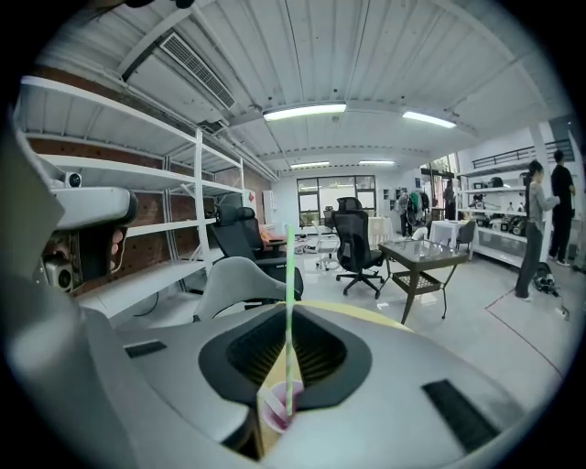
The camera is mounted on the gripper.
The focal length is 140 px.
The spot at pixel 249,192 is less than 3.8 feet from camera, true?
Nope.
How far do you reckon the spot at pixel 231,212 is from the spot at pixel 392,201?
16.3 feet.
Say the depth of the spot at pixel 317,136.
9.1 feet.
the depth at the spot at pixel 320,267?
7.3 feet.
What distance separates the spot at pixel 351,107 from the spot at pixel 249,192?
7.1 feet.
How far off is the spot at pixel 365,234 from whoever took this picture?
4.0 feet.
